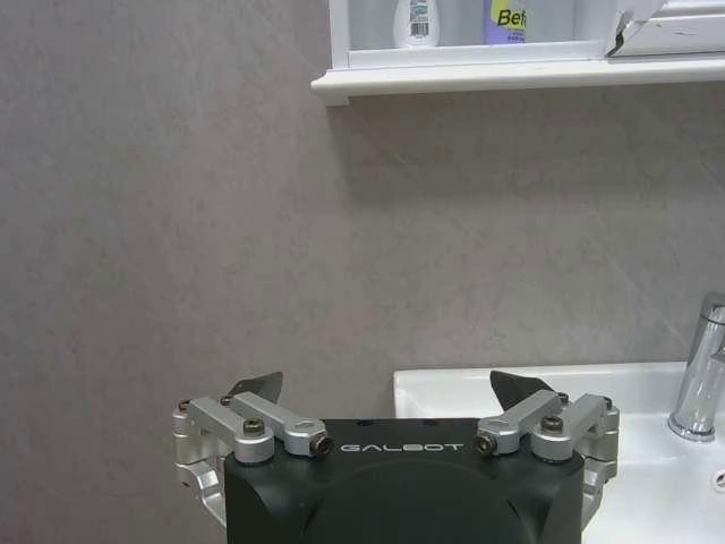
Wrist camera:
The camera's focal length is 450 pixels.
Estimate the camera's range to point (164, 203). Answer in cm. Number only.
59.1

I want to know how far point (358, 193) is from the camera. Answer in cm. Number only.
58.0

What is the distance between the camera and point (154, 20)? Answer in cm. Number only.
53.5

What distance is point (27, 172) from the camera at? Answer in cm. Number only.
58.4

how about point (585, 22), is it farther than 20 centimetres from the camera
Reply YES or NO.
YES.

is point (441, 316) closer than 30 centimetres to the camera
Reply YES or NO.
NO.

